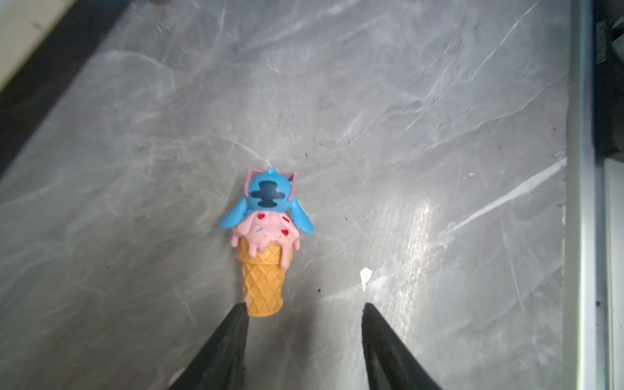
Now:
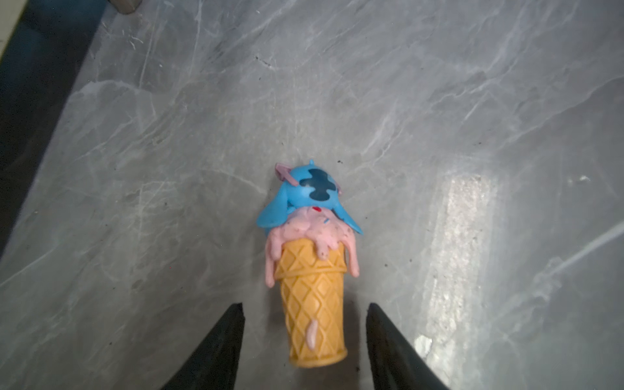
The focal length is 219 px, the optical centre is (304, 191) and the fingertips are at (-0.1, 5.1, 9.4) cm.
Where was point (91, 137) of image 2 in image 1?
[109, 95]
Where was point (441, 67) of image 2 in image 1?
[394, 93]
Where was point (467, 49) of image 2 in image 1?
[412, 85]
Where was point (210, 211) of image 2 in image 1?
[214, 167]
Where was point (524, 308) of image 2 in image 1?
[431, 252]
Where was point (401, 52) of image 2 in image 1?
[369, 78]
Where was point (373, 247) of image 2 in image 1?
[339, 205]
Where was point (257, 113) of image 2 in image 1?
[261, 100]
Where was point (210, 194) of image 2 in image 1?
[216, 154]
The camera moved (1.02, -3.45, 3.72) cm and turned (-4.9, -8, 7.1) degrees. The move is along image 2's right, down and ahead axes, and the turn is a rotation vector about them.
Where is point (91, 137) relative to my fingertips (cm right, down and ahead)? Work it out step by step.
Match in image 1: (109, 95)
Lens distortion: small
Corrected for the turn = (109, 95) rotated by (4.9, 8, -7.1) degrees = (142, 105)
Disparity in x = 142 - 91 = 51 px
Pixels from centre = 142 - 304 = -162 px
Depth = (focal length · move right - pixels from centre · move ahead) / disparity = (219 · 1.02 - (-162) · 3.72) / 51 = (223.38 - (-602.64)) / 51 = 826.02 / 51 = 16.2 cm
Right of the camera ≈ -15.8 cm
Down from the camera ≈ -3.7 cm
Offset = (right, down, depth) - fingertips = (-15.8, -3.7, 16.2) - (-0.1, 5.1, 9.4) = (-15.7, -8.8, 6.8) cm
Between the fingers? no
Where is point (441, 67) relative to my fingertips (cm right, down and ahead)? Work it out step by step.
Match in image 1: (394, 93)
Lens distortion: small
Corrected for the turn = (394, 93) rotated by (4.9, 8, -7.1) degrees = (422, 48)
Disparity in x = 422 - 441 = -19 px
Pixels from centre = 422 - 304 = 118 px
Depth = (focal length · move right - pixels from centre · move ahead) / disparity = (219 · 1.02 - 118 · 3.72) / (-19) = (223.38 - 438.96) / (-19) = -215.58 / (-19) = 11.3 cm
Right of the camera ≈ 7.1 cm
Down from the camera ≈ -5.9 cm
Offset = (right, down, depth) - fingertips = (7.1, -5.9, 11.3) - (-0.1, 5.1, 9.4) = (7.2, -11.0, 1.9) cm
Between the fingers? no
